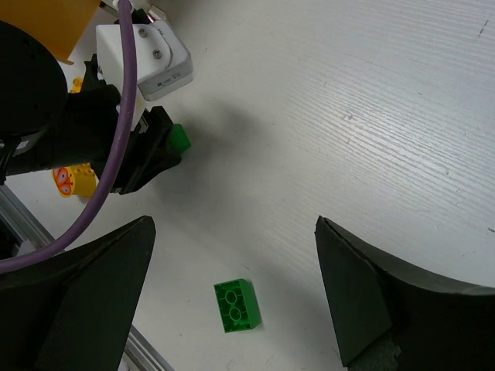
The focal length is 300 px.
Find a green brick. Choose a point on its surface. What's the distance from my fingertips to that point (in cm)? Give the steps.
Where the fingertips would meet: pixel (234, 223), depth ≈ 14.9 cm
Green brick: pixel (236, 297), depth ≈ 29.2 cm
Ahead = object depth − fingertip depth = 29.2 − 14.9 = 14.3 cm
Right of the fingertips ≈ -0.5 cm
Down from the fingertips ≈ 8.8 cm
Distance = √(ahead² + right² + down²) = √(14.3² + (-0.5)² + 8.8²) = 16.8 cm
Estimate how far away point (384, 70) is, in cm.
26.2
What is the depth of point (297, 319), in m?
0.284
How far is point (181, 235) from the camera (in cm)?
35.2
